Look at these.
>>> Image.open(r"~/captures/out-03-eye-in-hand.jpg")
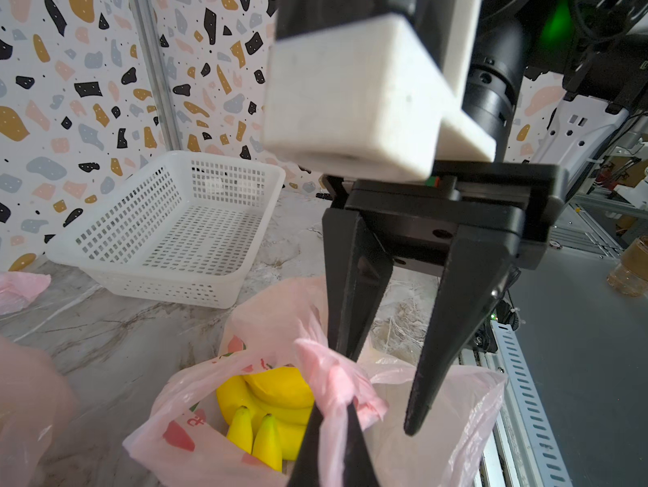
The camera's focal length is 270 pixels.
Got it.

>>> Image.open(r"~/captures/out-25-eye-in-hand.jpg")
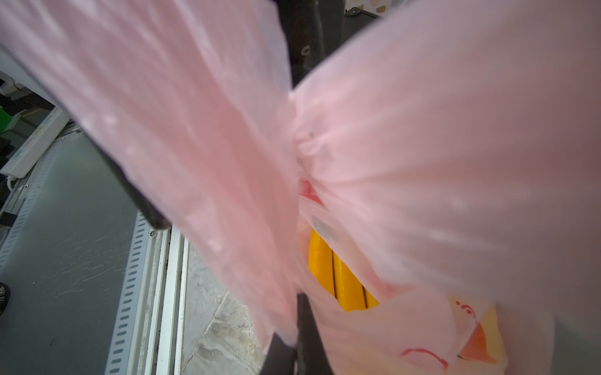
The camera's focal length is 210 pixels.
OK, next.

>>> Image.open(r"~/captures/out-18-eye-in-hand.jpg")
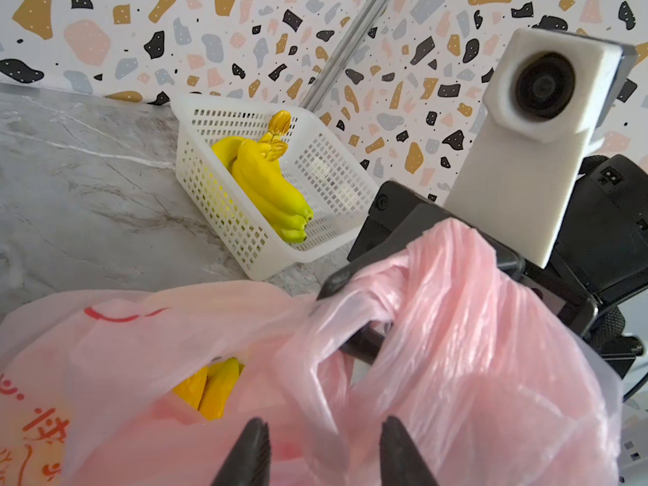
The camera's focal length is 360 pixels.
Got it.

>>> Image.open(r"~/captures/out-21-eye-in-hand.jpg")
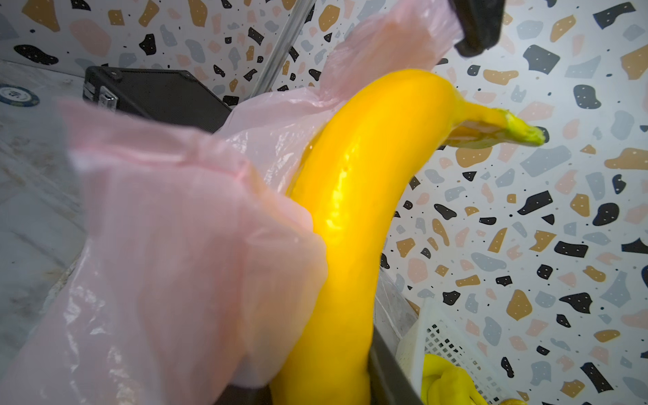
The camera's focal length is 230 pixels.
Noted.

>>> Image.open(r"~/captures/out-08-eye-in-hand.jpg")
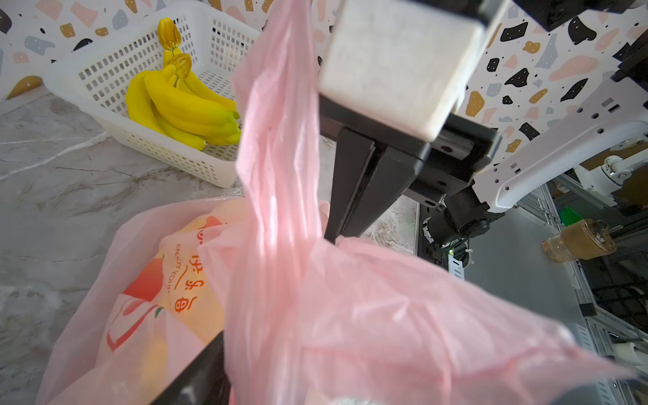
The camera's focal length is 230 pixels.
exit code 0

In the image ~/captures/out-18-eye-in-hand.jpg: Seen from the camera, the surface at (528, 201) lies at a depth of 0.142 m.
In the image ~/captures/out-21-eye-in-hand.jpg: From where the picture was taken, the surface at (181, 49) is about 0.531 m away.
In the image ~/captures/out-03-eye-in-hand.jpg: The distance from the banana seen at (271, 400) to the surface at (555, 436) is 0.396 m.
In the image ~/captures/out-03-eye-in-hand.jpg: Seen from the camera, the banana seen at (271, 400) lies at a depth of 0.294 m.
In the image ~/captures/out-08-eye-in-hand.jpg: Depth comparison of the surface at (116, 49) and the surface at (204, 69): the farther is the surface at (204, 69).
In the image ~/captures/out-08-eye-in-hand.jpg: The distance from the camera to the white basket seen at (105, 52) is 0.326 m.
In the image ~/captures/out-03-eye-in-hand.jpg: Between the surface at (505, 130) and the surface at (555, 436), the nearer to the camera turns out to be the surface at (505, 130).
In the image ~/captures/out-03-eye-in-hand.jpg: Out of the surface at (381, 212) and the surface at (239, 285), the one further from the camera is the surface at (239, 285).
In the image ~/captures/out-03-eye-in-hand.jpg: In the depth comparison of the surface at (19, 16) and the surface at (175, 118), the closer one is the surface at (19, 16).
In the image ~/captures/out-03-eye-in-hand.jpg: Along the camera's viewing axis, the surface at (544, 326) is 0.503 m out.
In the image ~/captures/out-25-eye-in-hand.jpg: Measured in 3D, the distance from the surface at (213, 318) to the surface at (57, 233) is 0.455 m.
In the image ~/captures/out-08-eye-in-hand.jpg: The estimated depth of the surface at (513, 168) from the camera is 0.356 m.
